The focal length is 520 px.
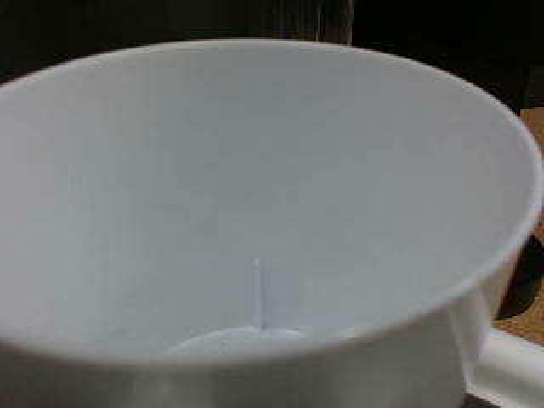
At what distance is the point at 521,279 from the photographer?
1.354ft
